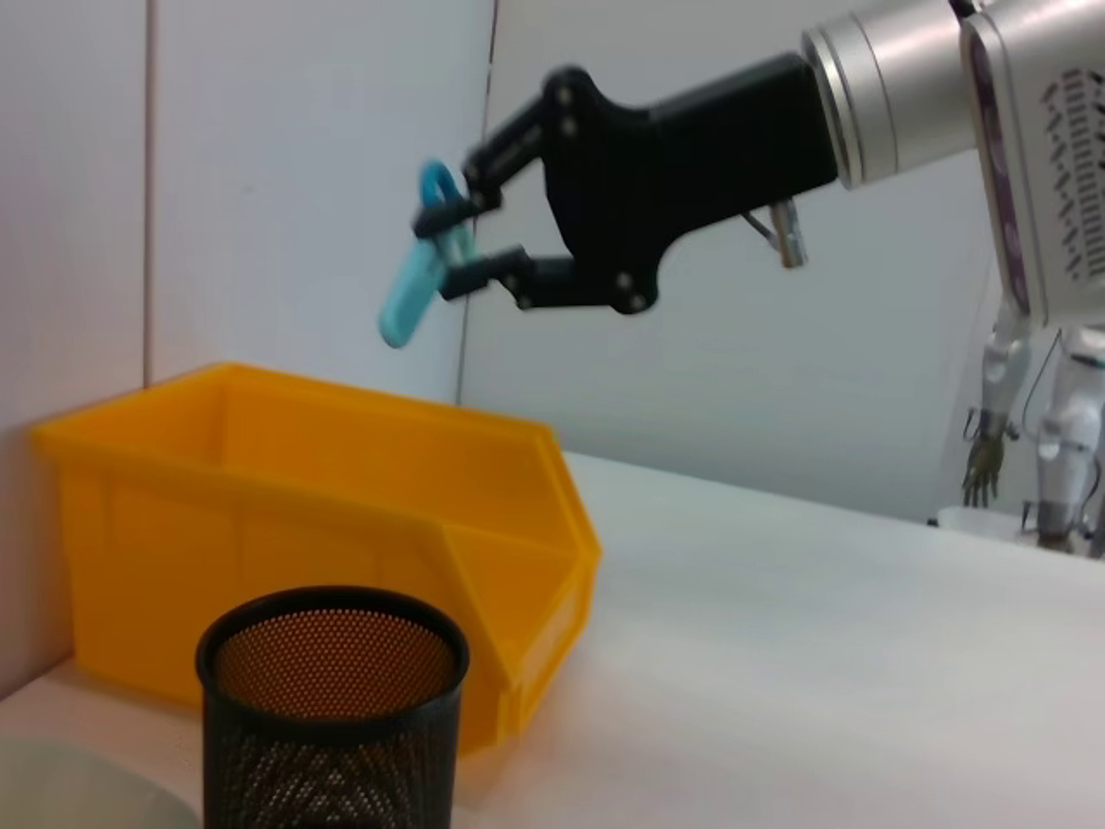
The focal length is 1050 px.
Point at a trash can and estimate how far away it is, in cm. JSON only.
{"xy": [261, 517], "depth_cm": 41.6}
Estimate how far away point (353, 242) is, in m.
0.678
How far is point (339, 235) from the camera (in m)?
0.658
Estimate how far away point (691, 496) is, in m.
0.794
